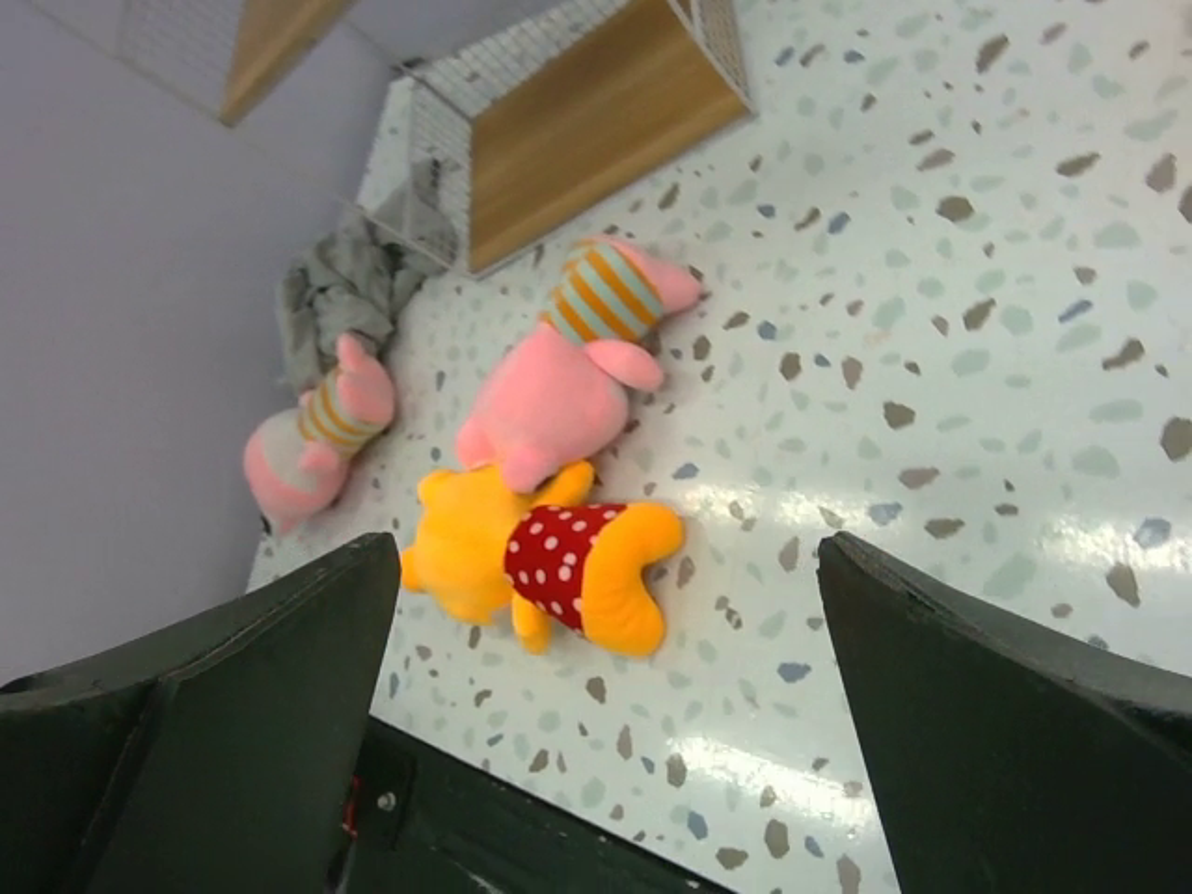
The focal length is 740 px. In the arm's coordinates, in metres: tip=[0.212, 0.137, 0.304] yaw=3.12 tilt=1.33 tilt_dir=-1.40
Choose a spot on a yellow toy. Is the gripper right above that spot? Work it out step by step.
Yellow toy: pixel (494, 548)
Where the gripper would land: (968, 670)
Gap right in the image ≈ -0.254 m
Gap up in the image ≈ 0.088 m
Image right, in the arm's axes = (cos(yaw), sin(yaw)) = (cos(3.12), sin(3.12)) = (-1.000, 0.022)
Image up, in the arm's axes = (-sin(yaw), cos(yaw)) = (-0.022, -1.000)
Move = gap right · image right + gap up · image up = -0.254 · (-1.000, 0.022) + 0.088 · (-0.022, -1.000) = (0.252, -0.094) m
Target = tip + move = (0.212, 0.137) + (0.252, -0.094) = (0.464, 0.043) m
Distance to move = √(0.252² + (-0.094)²) = 0.269 m
Lined up (within 0.02 m)? 0.269 ≥ 0.02, so no
